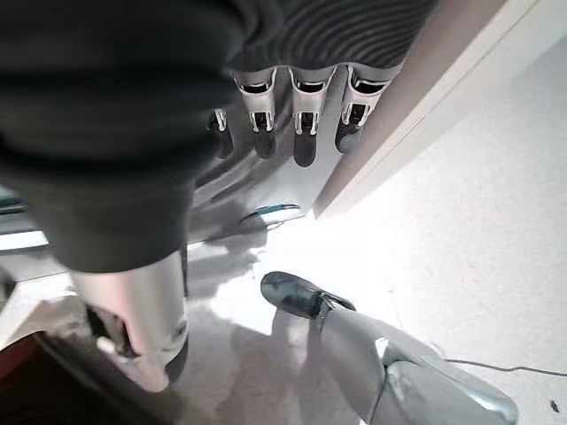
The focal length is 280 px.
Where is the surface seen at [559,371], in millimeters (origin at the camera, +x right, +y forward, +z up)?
(626, 591, -315)

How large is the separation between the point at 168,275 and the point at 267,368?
0.542 meters

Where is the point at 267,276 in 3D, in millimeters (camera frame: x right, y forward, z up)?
(-6, 579, -105)

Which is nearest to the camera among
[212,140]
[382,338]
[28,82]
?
[28,82]

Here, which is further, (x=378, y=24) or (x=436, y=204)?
(x=436, y=204)

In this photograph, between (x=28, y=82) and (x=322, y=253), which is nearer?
(x=28, y=82)

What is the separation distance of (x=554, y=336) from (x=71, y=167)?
90.5cm

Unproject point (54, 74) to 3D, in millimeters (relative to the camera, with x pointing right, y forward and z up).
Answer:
(-33, 43, 23)

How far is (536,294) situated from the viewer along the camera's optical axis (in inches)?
24.80

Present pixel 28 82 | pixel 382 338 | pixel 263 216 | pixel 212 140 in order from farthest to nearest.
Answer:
pixel 263 216
pixel 382 338
pixel 212 140
pixel 28 82

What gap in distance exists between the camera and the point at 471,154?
70.7cm

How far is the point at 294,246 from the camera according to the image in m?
0.616

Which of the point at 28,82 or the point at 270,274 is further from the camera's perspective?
the point at 270,274

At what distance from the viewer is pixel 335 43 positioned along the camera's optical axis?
0.073m

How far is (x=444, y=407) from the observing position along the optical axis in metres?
0.173

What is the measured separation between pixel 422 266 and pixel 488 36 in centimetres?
54.1

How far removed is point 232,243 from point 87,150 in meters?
0.559

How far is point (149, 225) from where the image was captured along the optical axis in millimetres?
67

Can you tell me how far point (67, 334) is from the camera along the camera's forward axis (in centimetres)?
53.5

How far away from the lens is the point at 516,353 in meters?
0.593

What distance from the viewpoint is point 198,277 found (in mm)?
582

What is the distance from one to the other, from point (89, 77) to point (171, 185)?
0.025 metres
